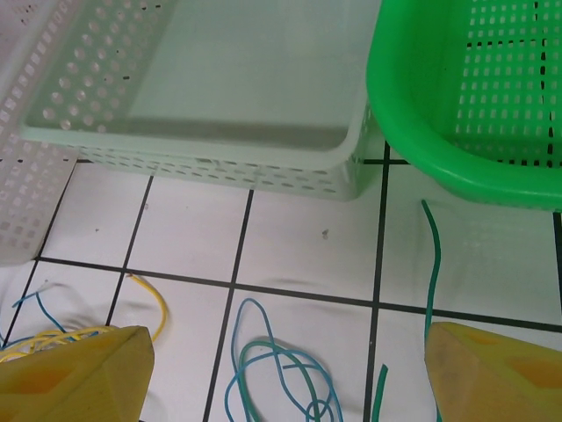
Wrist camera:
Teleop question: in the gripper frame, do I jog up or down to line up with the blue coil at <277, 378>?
down
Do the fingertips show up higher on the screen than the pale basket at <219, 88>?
no
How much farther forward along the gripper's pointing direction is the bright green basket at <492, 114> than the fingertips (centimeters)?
17.1 cm
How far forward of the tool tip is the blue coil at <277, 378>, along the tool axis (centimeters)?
8.1 cm
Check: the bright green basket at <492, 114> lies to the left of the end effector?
no
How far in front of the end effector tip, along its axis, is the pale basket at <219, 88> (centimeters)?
26.7 cm
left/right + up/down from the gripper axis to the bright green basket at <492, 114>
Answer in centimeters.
14.0 cm to the right and 2.9 cm up
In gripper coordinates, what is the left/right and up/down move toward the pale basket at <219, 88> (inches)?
2.3 in to the left and 1.4 in up
